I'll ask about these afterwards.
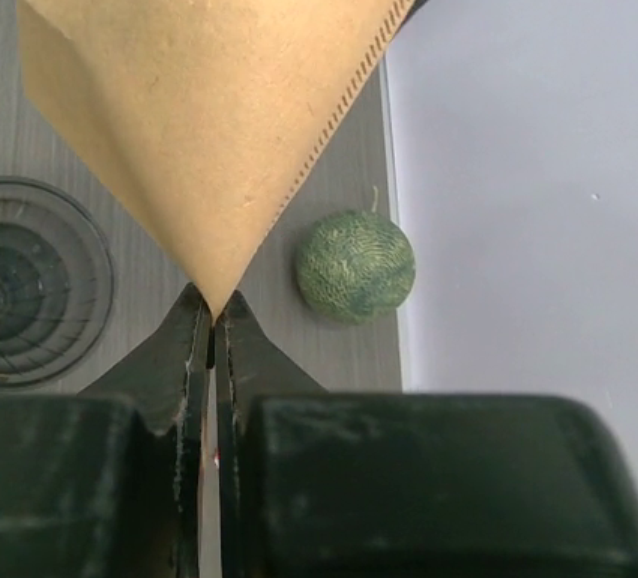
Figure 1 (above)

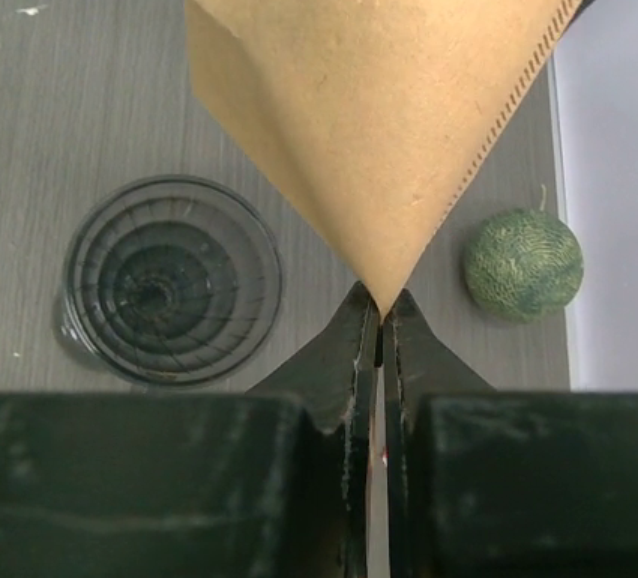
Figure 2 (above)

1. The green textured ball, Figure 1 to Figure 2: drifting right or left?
Right.
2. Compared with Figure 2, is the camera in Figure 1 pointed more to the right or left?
Right.
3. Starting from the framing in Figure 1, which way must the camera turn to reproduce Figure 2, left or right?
Left.
